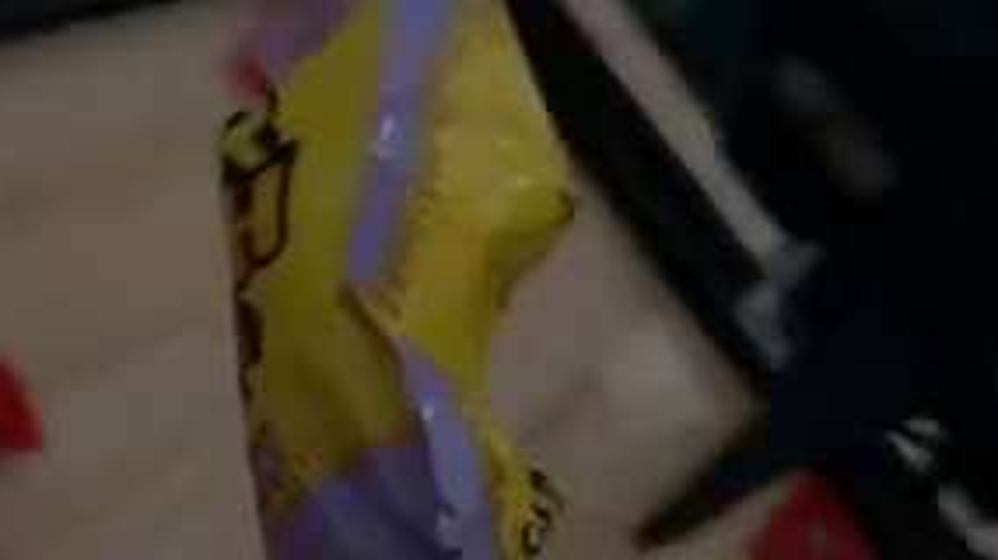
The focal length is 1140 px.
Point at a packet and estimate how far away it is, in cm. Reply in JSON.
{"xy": [397, 208], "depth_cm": 9.4}
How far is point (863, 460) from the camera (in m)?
0.679
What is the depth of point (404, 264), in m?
0.093
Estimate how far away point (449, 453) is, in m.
0.090
